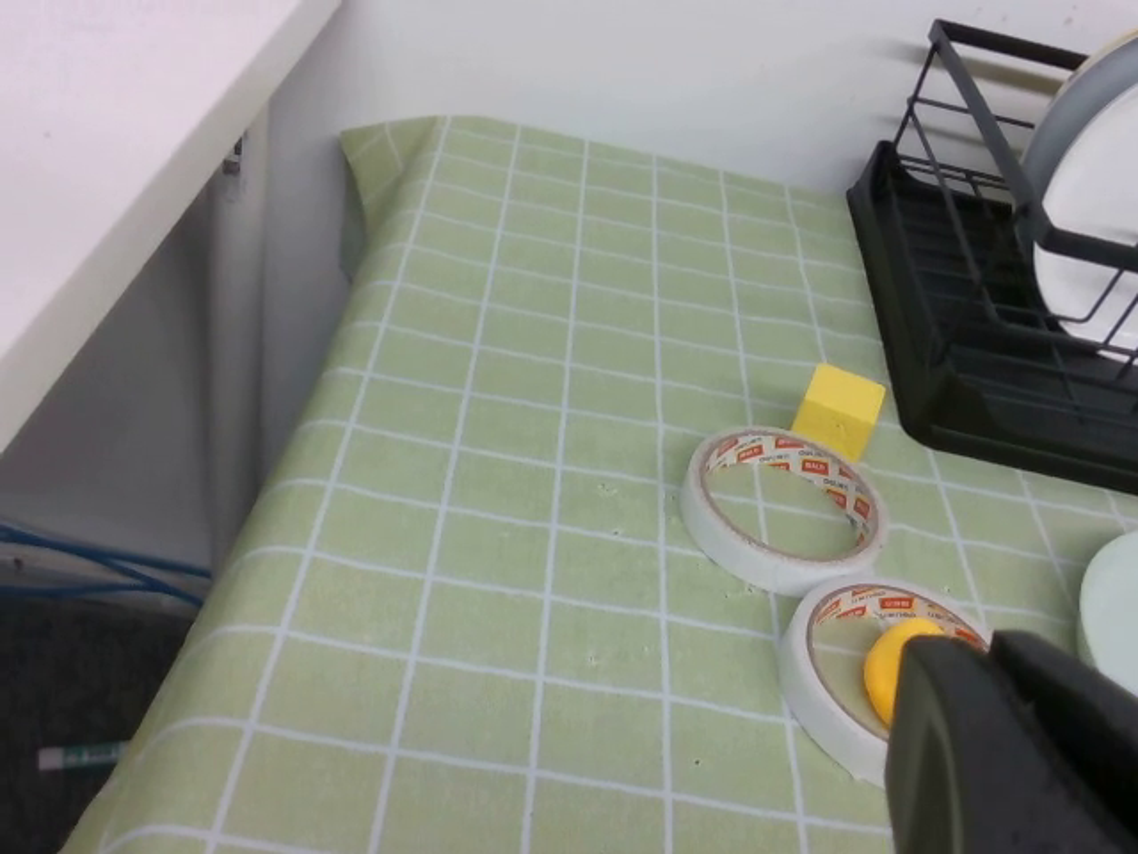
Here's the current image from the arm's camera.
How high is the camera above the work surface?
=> 32.6 cm.
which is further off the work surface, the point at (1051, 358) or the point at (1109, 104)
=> The point at (1109, 104).
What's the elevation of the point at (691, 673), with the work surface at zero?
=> 0.0 cm.
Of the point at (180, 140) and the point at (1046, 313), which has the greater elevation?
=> The point at (180, 140).
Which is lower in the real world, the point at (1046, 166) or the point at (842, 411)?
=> The point at (842, 411).
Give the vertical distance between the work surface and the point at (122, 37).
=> 8.0 cm.
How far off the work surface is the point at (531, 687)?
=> 0.0 cm.
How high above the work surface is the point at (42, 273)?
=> 8.1 cm.
